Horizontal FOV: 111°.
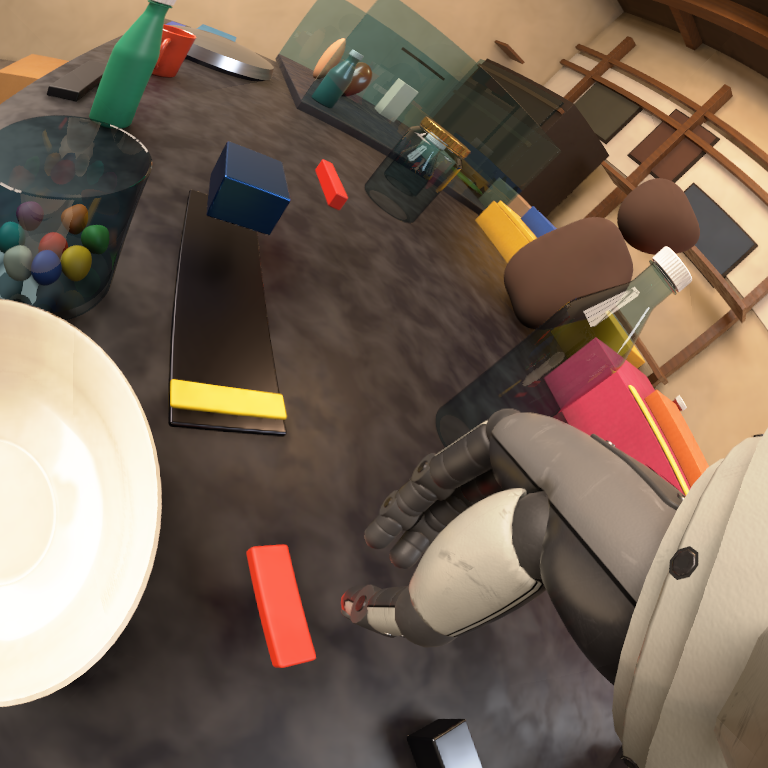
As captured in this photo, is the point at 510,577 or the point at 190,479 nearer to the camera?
the point at 510,577

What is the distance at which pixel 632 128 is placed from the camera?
7.177 ft

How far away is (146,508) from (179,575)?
0.188 feet

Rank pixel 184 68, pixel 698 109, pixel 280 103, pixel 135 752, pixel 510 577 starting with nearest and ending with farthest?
1. pixel 510 577
2. pixel 135 752
3. pixel 184 68
4. pixel 280 103
5. pixel 698 109

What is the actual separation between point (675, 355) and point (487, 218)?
1655mm

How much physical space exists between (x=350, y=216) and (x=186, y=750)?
61.2 cm

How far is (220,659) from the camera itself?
150 millimetres

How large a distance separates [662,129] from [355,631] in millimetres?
3391

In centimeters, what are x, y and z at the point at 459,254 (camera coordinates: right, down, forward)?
(15.7, -26.9, 78.4)

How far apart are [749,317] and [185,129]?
8.889 feet

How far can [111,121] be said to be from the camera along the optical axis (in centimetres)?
31.5

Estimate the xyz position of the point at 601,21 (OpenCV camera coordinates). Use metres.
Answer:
(2.061, -3.436, 2.207)

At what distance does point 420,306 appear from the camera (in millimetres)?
509

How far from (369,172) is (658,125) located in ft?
9.300

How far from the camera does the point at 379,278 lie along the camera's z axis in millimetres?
485

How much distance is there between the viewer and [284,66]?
1056 mm

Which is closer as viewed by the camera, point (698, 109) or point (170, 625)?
point (170, 625)

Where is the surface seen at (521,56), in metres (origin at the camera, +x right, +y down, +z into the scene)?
(1.234, -2.939, 2.546)

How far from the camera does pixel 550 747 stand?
20.9 cm

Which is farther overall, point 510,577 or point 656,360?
point 656,360

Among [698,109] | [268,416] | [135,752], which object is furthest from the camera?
[698,109]

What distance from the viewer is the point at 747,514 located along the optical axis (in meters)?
0.027

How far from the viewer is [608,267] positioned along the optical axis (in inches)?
24.28
